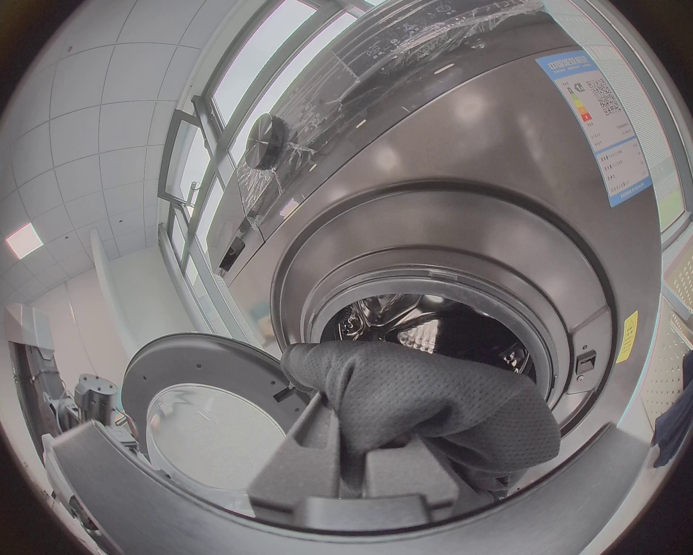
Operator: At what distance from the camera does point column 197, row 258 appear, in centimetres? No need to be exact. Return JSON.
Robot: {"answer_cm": 220}
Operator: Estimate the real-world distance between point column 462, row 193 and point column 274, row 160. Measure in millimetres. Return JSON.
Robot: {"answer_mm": 169}
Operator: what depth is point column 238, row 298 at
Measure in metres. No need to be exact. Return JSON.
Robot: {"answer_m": 0.33}
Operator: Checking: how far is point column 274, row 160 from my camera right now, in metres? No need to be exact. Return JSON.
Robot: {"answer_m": 0.16}
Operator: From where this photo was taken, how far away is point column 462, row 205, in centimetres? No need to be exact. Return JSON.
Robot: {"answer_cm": 11}
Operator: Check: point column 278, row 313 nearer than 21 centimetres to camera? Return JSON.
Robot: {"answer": false}
